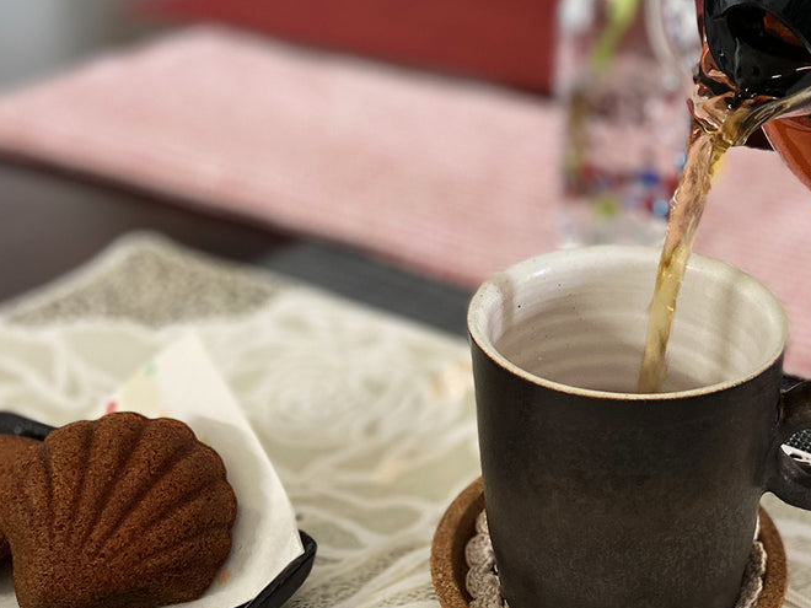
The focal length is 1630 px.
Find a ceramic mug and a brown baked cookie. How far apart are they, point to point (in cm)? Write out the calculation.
Ceramic mug: at (642, 462), depth ≈ 40.3 cm
Brown baked cookie: at (116, 521), depth ≈ 43.0 cm
Offset in the image plane ≈ 13.8 cm
Depth offset = 43.0 - 40.3 = 2.7 cm
Total distance = √(offset in the image plane² + depth offset²) = √(13.8² + 2.7²) = 14.1 cm
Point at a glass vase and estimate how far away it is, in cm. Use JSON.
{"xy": [622, 95], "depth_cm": 74.0}
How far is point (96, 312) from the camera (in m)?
0.639
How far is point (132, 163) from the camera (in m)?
0.819
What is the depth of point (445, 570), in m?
0.461
